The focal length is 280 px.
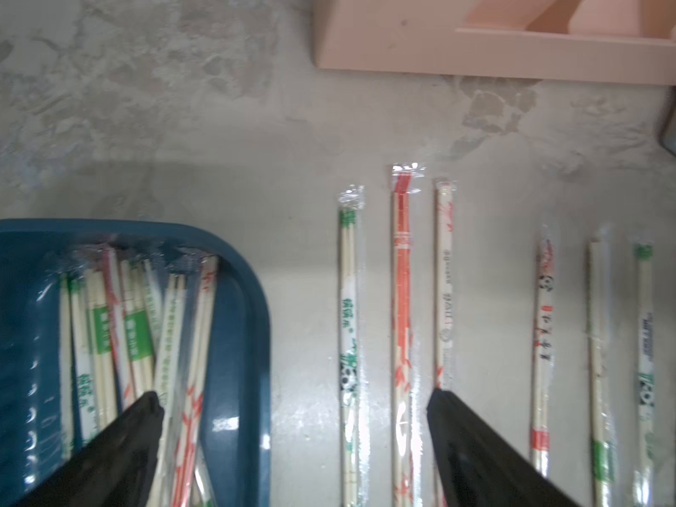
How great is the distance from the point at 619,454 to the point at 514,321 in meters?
0.14

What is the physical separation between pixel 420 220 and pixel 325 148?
8.8 cm

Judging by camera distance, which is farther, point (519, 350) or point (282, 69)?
point (519, 350)

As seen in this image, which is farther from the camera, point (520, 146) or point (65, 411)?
point (520, 146)

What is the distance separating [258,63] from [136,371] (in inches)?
8.45

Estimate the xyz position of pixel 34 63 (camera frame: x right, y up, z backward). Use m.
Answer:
(-0.203, 0.119, -0.162)

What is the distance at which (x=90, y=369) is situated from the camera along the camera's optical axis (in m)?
0.17

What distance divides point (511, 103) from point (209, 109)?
23.7 cm

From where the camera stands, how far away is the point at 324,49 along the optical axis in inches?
7.22

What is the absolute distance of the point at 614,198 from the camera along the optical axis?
0.27 meters

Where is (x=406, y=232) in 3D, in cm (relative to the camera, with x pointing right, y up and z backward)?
(4.9, 1.5, -22.0)

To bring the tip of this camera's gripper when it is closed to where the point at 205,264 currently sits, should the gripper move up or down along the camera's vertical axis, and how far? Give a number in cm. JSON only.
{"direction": "up", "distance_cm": 4.2}

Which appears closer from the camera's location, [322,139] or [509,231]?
[322,139]

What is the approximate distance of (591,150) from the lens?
262mm

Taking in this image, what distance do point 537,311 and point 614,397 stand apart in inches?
3.73

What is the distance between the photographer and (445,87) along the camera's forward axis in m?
0.23

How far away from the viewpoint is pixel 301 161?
0.667ft

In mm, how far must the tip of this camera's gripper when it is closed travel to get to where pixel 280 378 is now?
111

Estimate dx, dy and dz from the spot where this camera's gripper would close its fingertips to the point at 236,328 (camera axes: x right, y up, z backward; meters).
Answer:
(-0.058, 0.001, -0.093)

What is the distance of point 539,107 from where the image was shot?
0.824 ft

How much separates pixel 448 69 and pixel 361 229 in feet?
0.41

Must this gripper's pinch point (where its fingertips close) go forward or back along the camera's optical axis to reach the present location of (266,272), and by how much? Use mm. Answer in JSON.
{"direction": "forward", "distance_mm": 101}

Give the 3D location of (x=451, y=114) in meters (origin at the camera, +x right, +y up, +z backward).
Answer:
(0.087, 0.102, -0.232)

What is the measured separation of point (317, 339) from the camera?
0.668 ft

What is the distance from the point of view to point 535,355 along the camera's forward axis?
244 mm
